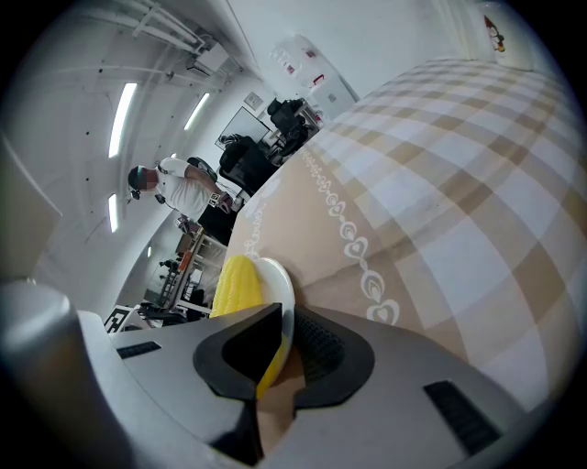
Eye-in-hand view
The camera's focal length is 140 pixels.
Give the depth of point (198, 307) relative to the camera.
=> Roughly 1.37 m.
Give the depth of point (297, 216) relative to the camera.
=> Roughly 0.18 m.
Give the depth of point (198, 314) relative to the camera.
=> Roughly 1.64 m.
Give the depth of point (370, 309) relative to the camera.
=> Roughly 0.07 m.
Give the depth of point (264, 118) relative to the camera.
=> Roughly 3.75 m.
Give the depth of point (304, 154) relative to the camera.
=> Roughly 0.28 m.
